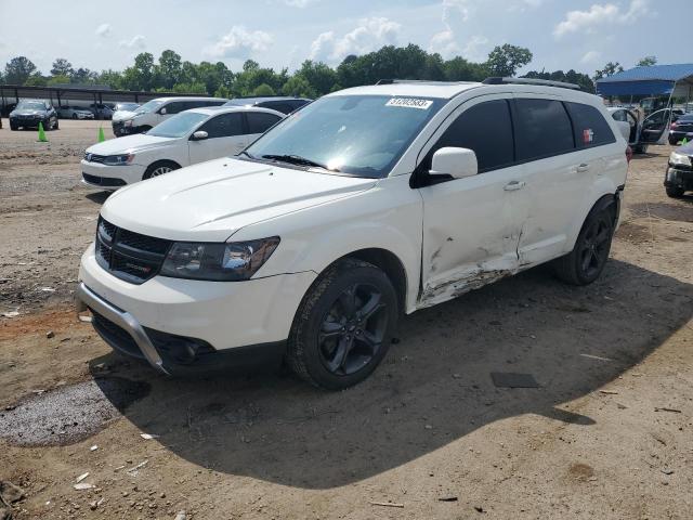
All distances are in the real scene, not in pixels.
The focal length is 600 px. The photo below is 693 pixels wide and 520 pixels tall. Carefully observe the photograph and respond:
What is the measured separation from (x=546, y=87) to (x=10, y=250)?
5.89 meters

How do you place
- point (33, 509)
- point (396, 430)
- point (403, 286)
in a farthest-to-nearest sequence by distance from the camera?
point (403, 286) → point (396, 430) → point (33, 509)

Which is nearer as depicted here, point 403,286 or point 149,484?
point 149,484

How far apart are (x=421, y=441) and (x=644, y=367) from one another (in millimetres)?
2029

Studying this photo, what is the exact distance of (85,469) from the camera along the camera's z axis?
305 cm

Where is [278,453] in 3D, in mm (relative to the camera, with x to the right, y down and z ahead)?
(-361, 1032, 3205)

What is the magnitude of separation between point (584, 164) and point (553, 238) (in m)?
0.77

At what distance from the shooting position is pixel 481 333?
487 cm

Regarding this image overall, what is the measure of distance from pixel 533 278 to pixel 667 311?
4.16 feet

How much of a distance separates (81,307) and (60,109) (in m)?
55.9

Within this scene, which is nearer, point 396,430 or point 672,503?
point 672,503

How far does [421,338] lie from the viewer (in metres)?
4.71

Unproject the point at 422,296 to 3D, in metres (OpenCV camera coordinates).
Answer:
(0.54, 0.26, 4.25)

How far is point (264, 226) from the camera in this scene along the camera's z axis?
10.8 feet

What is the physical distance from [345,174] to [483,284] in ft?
5.01

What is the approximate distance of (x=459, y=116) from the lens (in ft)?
14.4

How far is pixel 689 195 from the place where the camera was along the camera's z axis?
11.8 metres

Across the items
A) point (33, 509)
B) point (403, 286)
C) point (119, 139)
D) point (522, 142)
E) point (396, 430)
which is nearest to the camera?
point (33, 509)

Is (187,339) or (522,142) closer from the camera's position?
(187,339)

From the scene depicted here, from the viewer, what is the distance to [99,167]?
32.2 feet

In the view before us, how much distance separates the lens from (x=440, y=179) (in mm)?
4141

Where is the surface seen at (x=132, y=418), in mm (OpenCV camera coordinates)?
(-1246, 925, 3500)

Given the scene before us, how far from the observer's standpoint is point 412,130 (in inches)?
165
